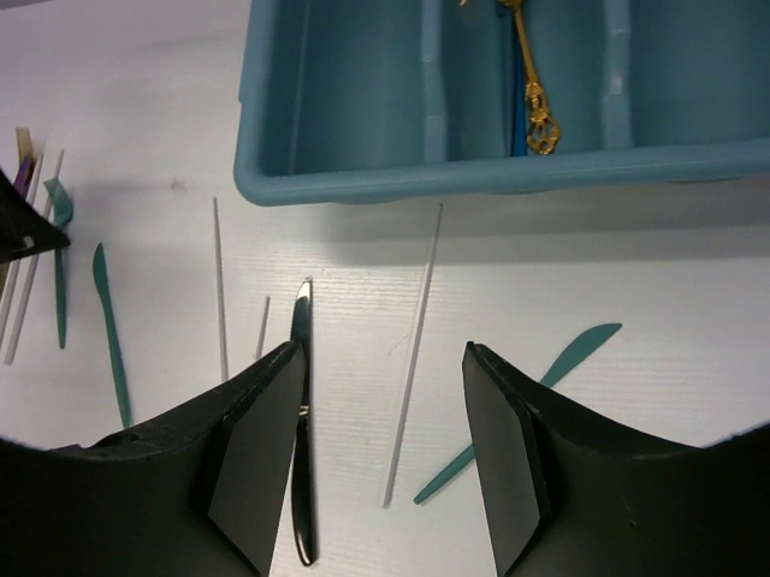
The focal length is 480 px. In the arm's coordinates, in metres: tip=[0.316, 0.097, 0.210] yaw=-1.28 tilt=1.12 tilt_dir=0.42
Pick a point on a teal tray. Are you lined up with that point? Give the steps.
Teal tray: at (375, 101)
Going straight down, the gripper lands at: (460, 383)
Offset right in the picture ≈ -0.058 m
Offset up in the picture ≈ 0.233 m
Picture right, in the arm's axes = (cos(yaw), sin(yaw)) = (cos(-1.28), sin(-1.28)) = (0.287, -0.958)
Picture up, in the arm's axes = (-sin(yaw), cos(yaw)) = (0.958, 0.287)
Move = offset right × picture right + offset up × picture up = -0.058 × (0.287, -0.958) + 0.233 × (0.958, 0.287) = (0.207, 0.122) m
Target = tip + move = (0.316, 0.097) + (0.207, 0.122) = (0.523, 0.219) m
Distance to move = √(0.207² + 0.122²) = 0.240 m
Lined up (within 0.02 m)? 0.240 ≥ 0.02, so no
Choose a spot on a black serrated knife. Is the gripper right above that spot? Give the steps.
Black serrated knife: at (303, 483)
Going straight down, the gripper lands at: (460, 383)
Offset right in the picture ≈ -0.120 m
Offset up in the picture ≈ -0.073 m
Picture right, in the arm's axes = (cos(yaw), sin(yaw)) = (cos(-1.28), sin(-1.28)) = (0.287, -0.958)
Picture up, in the arm's axes = (-sin(yaw), cos(yaw)) = (0.958, 0.287)
Move = offset right × picture right + offset up × picture up = -0.120 × (0.287, -0.958) + (-0.073) × (0.958, 0.287) = (-0.104, 0.094) m
Target = tip + move = (0.316, 0.097) + (-0.104, 0.094) = (0.212, 0.191) m
Distance to move = √((-0.104)² + 0.094²) = 0.140 m
Lined up (within 0.02 m)? 0.140 ≥ 0.02, so no
